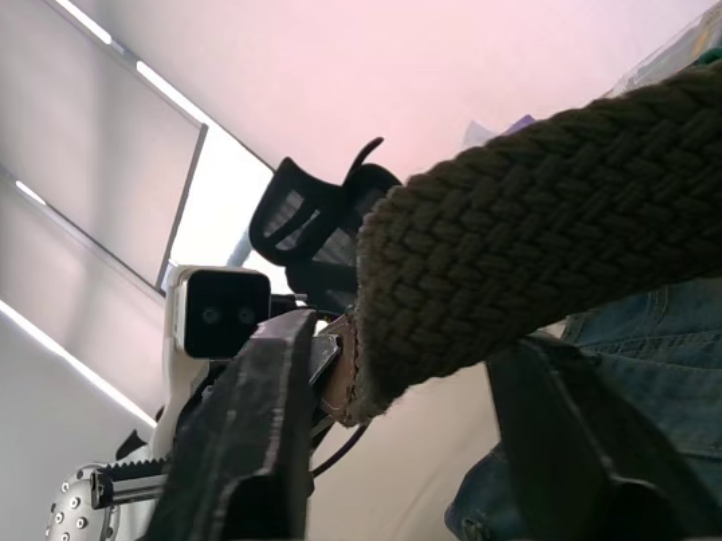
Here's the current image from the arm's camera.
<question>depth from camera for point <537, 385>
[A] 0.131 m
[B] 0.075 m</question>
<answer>B</answer>
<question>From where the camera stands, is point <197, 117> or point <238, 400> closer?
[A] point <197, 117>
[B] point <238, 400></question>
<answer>B</answer>
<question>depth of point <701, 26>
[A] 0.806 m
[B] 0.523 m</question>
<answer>B</answer>
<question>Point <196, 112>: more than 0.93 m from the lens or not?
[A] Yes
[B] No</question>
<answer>A</answer>
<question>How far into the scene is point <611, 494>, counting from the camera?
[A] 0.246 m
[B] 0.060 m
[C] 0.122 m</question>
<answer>B</answer>
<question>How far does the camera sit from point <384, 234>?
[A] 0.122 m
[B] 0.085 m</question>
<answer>B</answer>
